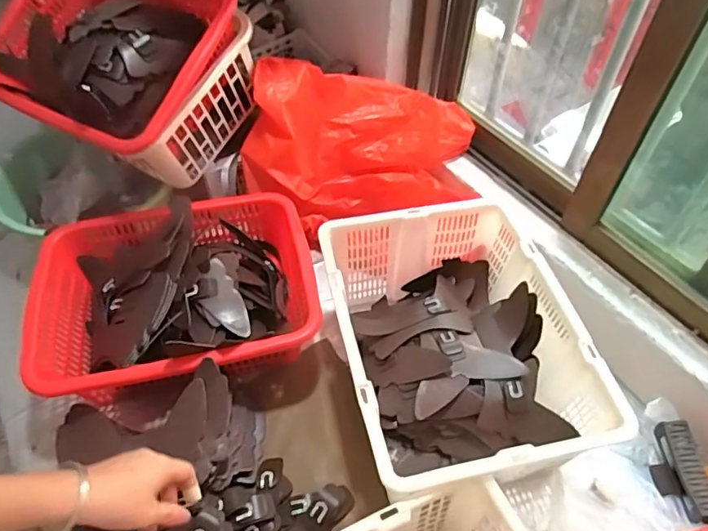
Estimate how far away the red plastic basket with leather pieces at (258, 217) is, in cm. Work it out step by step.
Edges: (21, 326), (314, 269)
True span ≈ 45.7 cm
Span in the image = √((314 - 21)² + (326 - 269)²) = 298 px
Focal length ≈ 510 px
Distance from the camera = focal length × true span / span in the image = 510 × 45.7 / 298 = 78.2 cm
